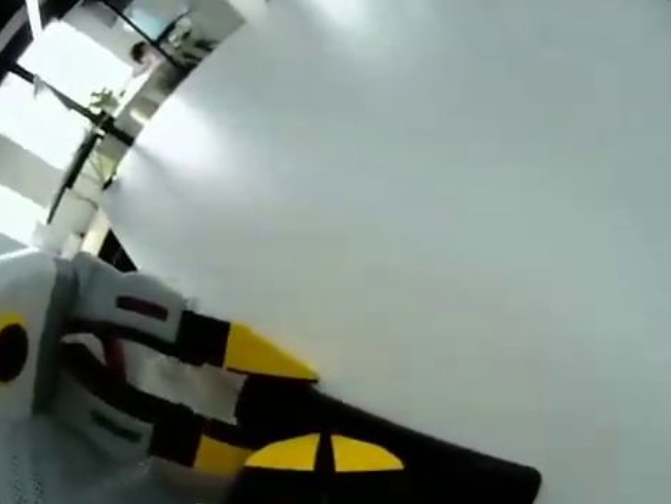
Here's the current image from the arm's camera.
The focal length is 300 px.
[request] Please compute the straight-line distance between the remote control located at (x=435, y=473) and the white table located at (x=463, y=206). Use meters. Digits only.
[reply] 0.130
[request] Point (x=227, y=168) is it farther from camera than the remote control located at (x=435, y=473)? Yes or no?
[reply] yes
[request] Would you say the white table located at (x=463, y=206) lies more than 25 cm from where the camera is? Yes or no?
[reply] no
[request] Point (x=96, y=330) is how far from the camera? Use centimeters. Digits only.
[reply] 11.2
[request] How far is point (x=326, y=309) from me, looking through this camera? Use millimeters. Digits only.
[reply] 166
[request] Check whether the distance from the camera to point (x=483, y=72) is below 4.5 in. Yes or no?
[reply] no
